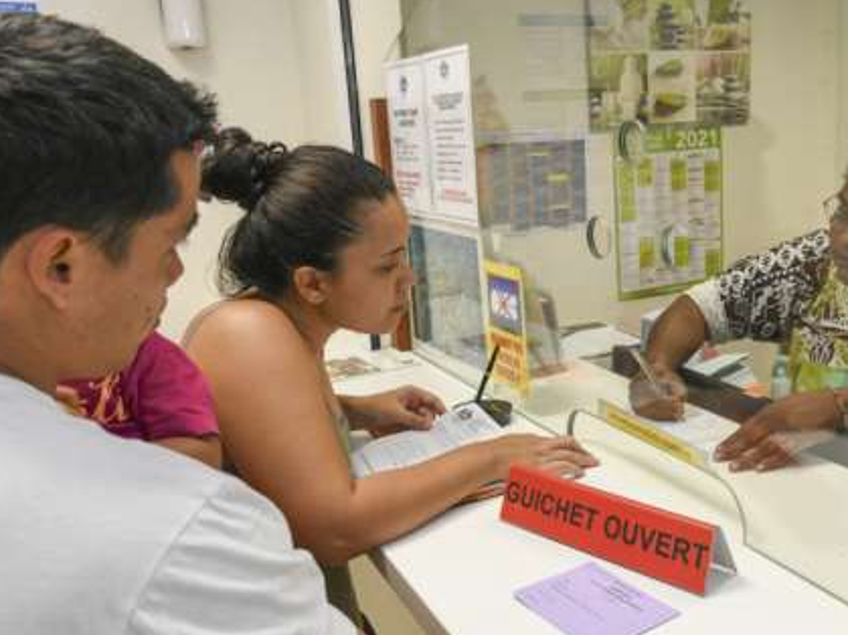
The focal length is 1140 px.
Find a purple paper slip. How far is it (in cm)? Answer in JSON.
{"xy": [594, 607], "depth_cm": 127.9}
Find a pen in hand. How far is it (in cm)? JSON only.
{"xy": [658, 387], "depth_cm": 173.0}
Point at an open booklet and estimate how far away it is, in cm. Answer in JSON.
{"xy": [430, 445], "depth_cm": 172.5}
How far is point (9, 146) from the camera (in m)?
0.90
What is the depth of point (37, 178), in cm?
90.5
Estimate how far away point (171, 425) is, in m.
1.38
